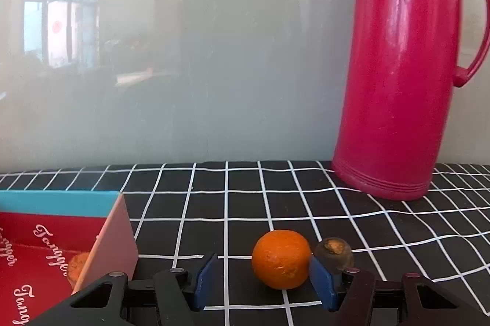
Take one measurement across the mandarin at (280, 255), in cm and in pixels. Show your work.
Real size: about 3.9 cm
Endpoints: (276, 289), (284, 229)
Apparent size = sqrt((284 - 276)^2 + (289 - 229)^2) = 61 px
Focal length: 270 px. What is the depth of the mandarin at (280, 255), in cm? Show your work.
Distance = focal length * real size / apparent size = 270 * 3.9 / 61 = 17.3 cm
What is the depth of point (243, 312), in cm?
16.1
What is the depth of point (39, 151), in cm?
32.7
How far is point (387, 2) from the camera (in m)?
0.202
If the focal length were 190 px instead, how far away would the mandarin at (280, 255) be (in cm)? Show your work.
Distance = focal length * real size / apparent size = 190 * 3.9 / 61 = 12.1 cm
